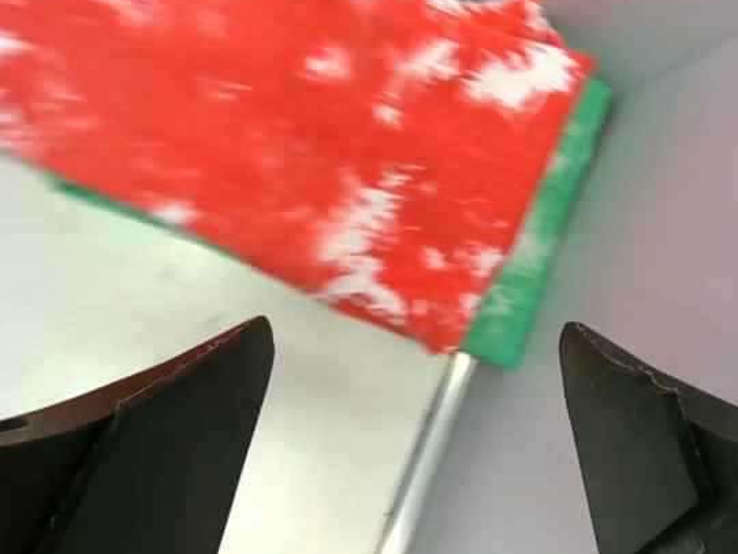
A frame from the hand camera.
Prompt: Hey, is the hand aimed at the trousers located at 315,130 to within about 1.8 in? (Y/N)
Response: N.

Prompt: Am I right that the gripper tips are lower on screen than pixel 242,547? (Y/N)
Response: N.

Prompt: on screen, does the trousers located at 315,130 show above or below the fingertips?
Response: Above.

